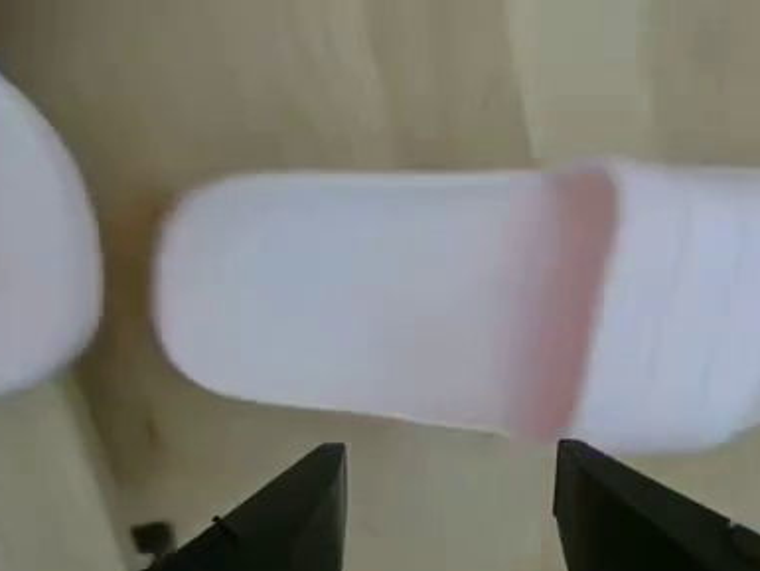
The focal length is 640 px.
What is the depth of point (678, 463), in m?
0.278
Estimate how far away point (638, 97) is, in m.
0.234
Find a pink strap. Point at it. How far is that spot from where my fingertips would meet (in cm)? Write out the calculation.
Where the fingertips would meet: at (448, 467), depth ≈ 10.9 cm
Pink strap: at (709, 236), depth ≈ 19.7 cm
Forward = object depth - fingertip depth = 19.7 - 10.9 = 8.8 cm
Right of the fingertips ≈ 9.0 cm
Down from the fingertips ≈ -5.6 cm
Distance = sqrt(forward^2 + right^2 + down^2) = sqrt(8.8^2 + 9.0^2 + (-5.6)^2) = 13.8 cm
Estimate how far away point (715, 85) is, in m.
0.235
